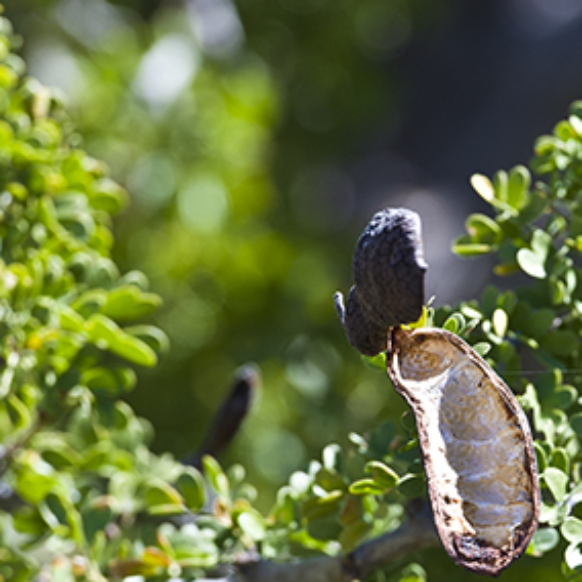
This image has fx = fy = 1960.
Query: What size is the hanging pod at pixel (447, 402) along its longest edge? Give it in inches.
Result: Looks like 1.8 inches.
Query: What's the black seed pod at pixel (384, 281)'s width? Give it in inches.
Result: Something like 0.4 inches.
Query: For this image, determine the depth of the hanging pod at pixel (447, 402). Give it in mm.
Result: Approximately 249 millimeters.
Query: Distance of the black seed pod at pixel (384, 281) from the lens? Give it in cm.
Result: 24.5 centimeters from the camera.
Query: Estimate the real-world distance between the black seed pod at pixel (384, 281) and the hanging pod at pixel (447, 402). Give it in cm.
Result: Around 1.7 centimeters, point to point.
